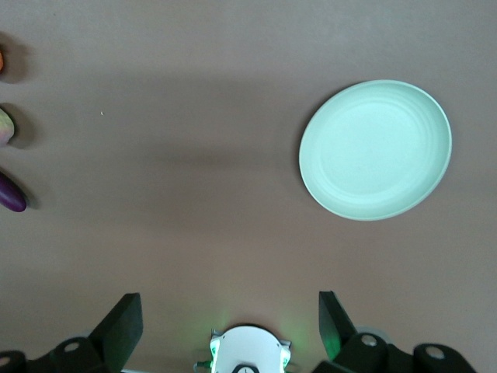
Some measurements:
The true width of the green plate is 22.9 centimetres.
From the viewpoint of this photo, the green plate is 47.7 centimetres away.
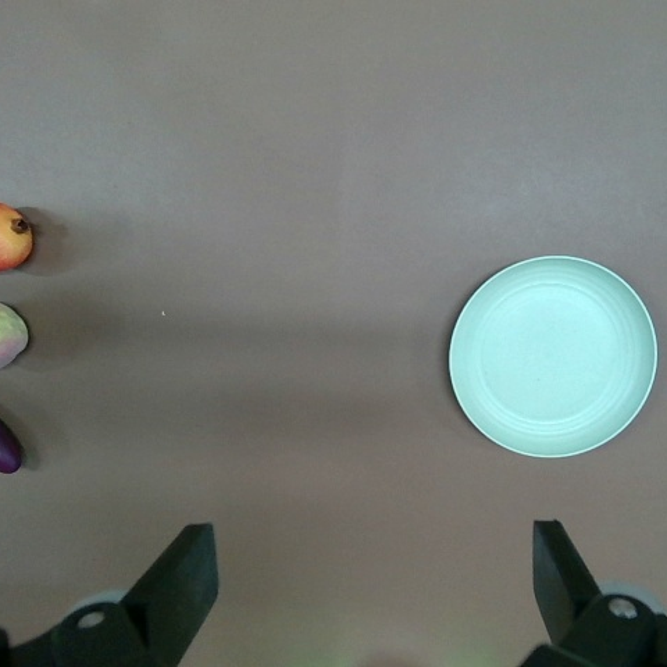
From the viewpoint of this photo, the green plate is 60.7 centimetres away.
